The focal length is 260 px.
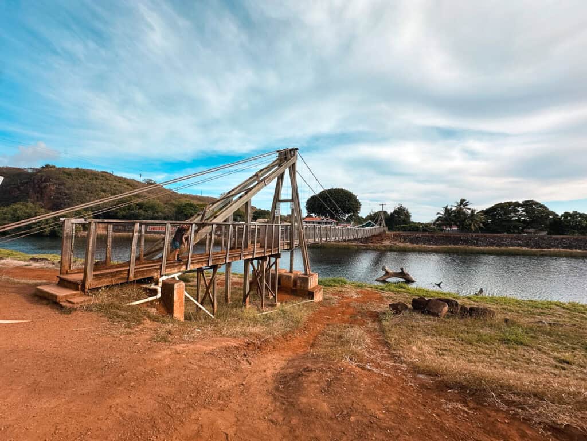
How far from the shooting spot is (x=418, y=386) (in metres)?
4.01

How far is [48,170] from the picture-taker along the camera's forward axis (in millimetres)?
78625

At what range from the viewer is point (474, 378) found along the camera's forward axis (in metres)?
4.09

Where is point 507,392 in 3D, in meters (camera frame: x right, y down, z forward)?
(2.92, 2.34, 3.61)

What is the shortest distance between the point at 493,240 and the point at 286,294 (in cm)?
5042

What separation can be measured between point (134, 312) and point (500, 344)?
29.4ft

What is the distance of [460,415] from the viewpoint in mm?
3156

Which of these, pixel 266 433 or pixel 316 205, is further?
pixel 316 205

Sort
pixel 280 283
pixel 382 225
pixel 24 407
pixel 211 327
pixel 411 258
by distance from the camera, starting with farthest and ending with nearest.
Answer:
pixel 382 225
pixel 411 258
pixel 280 283
pixel 211 327
pixel 24 407

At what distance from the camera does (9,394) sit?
2.70 m

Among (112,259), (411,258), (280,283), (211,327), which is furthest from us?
(411,258)

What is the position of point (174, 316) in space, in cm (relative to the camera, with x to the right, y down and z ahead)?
(-277, 222, 616)

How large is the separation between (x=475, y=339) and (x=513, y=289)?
17.1 m

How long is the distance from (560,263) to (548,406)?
41361 millimetres

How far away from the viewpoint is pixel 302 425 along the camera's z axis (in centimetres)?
291

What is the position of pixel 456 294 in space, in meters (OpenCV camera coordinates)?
(10.31, 4.69, 16.72)

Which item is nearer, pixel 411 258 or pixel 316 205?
pixel 411 258

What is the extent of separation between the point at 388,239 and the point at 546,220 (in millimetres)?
32244

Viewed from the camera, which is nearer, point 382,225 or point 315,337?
point 315,337

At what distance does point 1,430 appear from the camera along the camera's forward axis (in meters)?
2.22

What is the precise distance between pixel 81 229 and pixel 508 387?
29.9ft

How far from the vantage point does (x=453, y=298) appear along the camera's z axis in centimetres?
1479

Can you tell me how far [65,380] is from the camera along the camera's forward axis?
3.08 m
